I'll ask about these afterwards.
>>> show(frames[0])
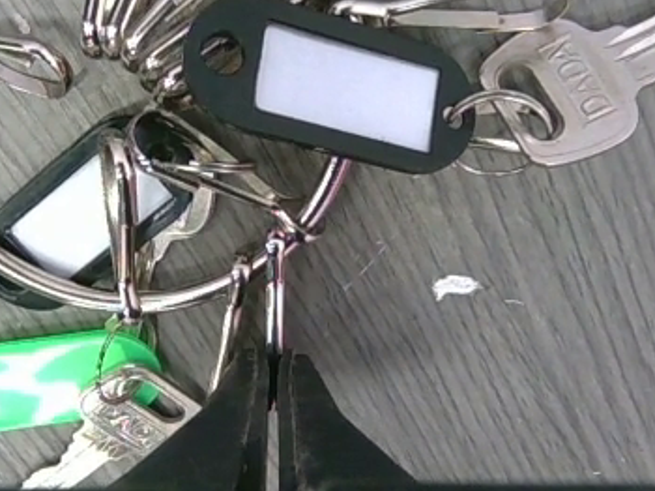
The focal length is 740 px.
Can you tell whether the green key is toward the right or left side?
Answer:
left
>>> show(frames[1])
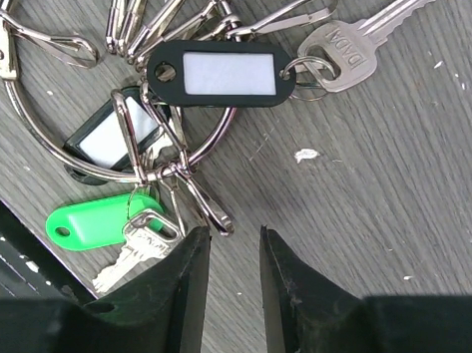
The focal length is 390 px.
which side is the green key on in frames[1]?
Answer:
left
